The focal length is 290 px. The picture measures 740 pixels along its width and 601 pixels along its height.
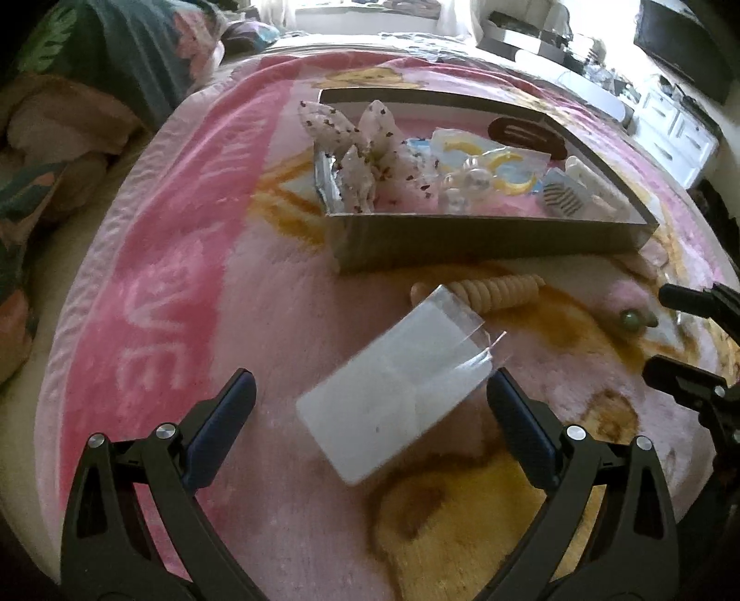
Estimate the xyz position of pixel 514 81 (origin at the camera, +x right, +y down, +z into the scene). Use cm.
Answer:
(36.9, -54.1, 50.0)

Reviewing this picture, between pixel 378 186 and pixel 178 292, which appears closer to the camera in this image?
pixel 178 292

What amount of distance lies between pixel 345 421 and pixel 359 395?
0.036ft

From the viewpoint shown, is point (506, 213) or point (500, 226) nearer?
point (500, 226)

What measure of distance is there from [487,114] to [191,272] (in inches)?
14.02

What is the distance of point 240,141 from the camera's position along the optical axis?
244mm

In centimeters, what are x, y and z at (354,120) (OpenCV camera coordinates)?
(-1.6, -18.6, 26.5)

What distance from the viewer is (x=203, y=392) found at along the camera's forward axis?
109 millimetres

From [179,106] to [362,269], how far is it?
0.337 m

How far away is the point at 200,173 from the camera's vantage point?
0.212 meters

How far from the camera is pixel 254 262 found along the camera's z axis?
15.4 centimetres

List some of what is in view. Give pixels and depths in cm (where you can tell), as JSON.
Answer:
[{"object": "shallow dark box", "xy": [486, 241], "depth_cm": 14.3}, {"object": "clear plastic packet", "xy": [397, 383]}, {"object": "dark screen", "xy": [684, 41]}, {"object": "beige spiral hair tie", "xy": [497, 288]}]

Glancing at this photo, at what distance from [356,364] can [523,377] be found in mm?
80

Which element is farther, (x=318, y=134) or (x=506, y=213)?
(x=506, y=213)

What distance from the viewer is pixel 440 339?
10.6 centimetres

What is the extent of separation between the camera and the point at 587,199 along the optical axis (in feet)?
0.548

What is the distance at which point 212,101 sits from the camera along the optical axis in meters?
0.288

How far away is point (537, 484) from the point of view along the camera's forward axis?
0.059 meters
